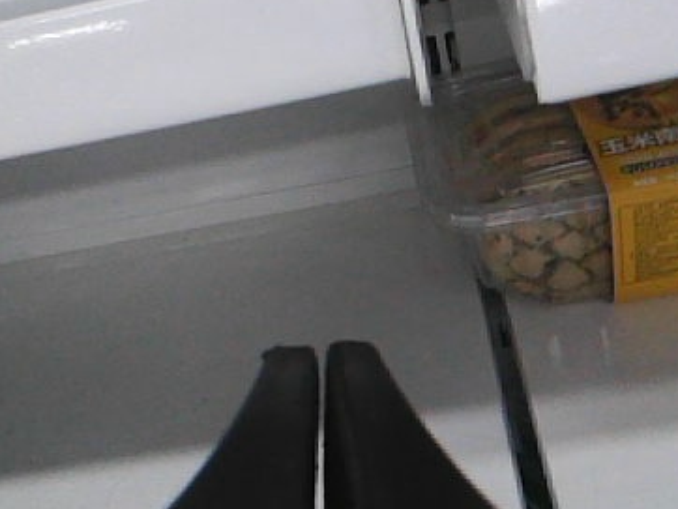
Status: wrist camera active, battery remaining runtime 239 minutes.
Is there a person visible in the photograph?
No, there is not.

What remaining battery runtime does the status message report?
239 minutes

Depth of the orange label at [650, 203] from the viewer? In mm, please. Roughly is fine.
431 millimeters

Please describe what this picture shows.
The picture shows a mostly empty grey and white shelf with a clear plastic container of brown food items at the right, and two dark gripper fingers at the bottom.

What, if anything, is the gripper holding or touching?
The gripper does not appear to be holding or touching anything.

